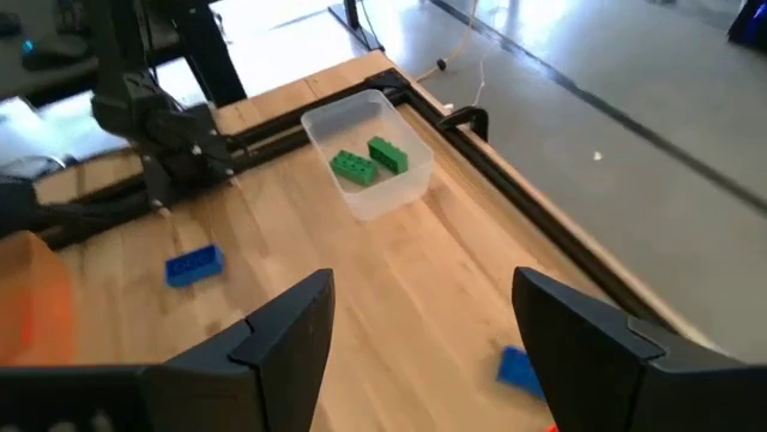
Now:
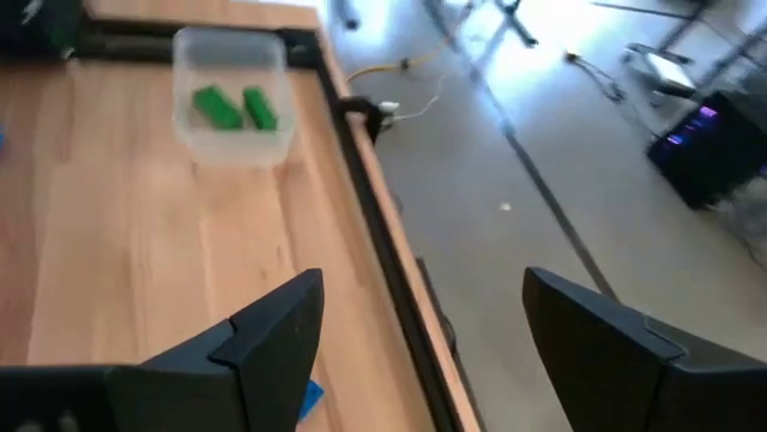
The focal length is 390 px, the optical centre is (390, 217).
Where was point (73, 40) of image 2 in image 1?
[228, 161]
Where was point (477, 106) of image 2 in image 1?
[525, 73]
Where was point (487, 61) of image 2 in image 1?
[515, 27]
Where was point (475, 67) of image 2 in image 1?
[506, 38]
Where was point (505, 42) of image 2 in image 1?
[523, 1]
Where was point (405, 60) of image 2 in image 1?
[440, 61]
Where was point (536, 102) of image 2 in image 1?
[582, 43]
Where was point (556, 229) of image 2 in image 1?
[662, 157]
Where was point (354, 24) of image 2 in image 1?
[379, 51]
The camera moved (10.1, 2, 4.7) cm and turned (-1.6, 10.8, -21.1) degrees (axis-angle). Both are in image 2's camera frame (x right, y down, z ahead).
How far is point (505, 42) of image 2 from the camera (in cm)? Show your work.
Same point in image 1: (523, 1)
Lens distortion: small
Without the rotation = (523, 1) rotated by (1.6, -10.8, 21.1) degrees = (514, 47)
Shift in x = 514 - 505 = 9 px, too small to triangulate
Depth ≈ 285.8 cm
